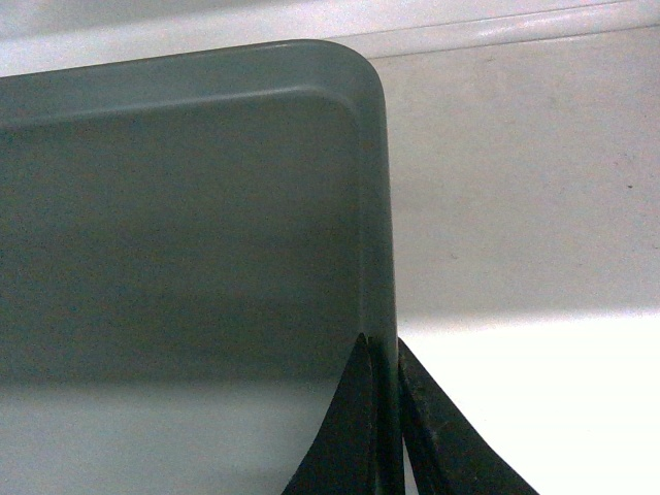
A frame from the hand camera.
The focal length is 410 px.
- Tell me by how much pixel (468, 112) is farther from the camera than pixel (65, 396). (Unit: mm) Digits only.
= 166
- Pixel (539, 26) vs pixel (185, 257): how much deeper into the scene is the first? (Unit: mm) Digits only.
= 164
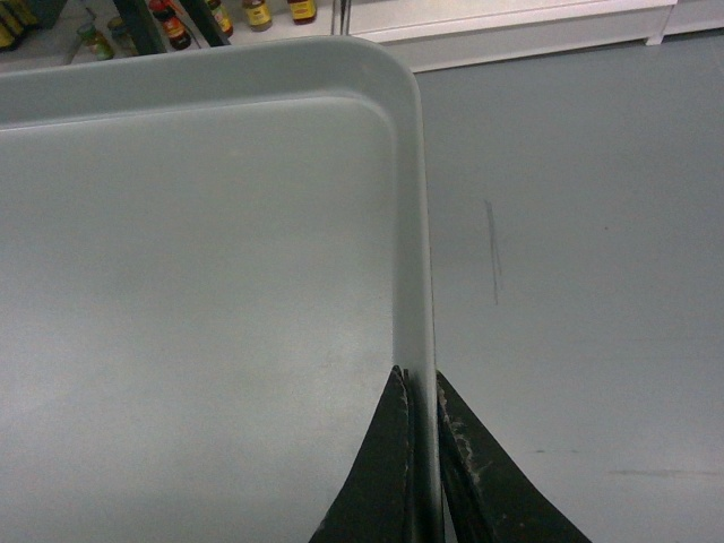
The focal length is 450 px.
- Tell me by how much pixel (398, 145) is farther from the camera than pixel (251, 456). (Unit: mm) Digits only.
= 32
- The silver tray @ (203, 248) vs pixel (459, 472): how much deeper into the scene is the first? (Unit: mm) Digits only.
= 58
